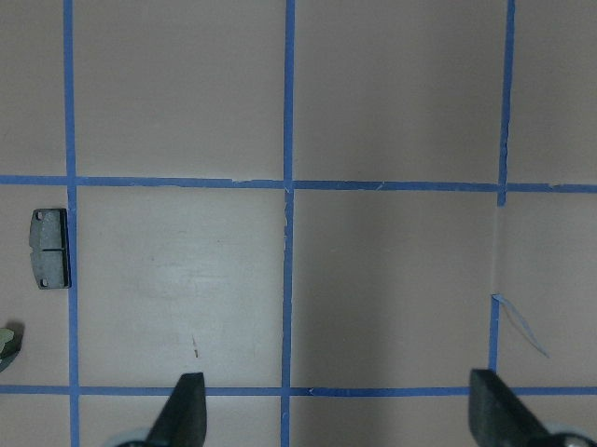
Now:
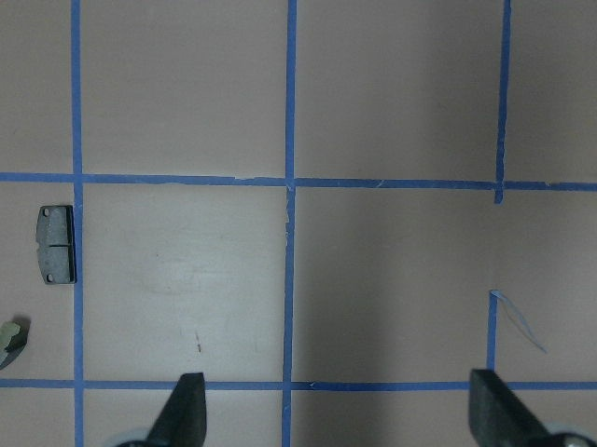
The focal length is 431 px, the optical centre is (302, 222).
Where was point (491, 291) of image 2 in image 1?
[493, 296]
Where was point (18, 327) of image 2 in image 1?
[11, 333]
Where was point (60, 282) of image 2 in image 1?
[54, 287]
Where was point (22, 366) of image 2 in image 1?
[17, 372]
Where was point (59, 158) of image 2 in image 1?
[52, 161]
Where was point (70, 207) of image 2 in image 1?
[64, 210]
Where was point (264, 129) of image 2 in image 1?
[262, 131]
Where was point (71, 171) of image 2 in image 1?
[64, 174]
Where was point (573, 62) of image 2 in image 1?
[577, 62]
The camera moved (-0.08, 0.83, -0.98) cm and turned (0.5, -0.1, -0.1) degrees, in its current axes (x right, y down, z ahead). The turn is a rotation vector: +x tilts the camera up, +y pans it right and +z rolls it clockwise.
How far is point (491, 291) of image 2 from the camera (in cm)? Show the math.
In image 1: (493, 296)
Lens distortion: small
With the camera's turn undone = (493, 296) rotated by (-0.5, 0.1, 0.1) degrees = (494, 300)
Disparity in y = 300 - 291 = 9 px, too small to triangulate
Depth ≈ 50.8 cm
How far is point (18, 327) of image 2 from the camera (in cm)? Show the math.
In image 1: (11, 333)
Lens distortion: small
With the camera's turn undone = (11, 333) rotated by (-0.5, 0.1, 0.1) degrees = (11, 336)
Disparity in y = 336 - 327 = 9 px, too small to triangulate
Depth ≈ 47.5 cm
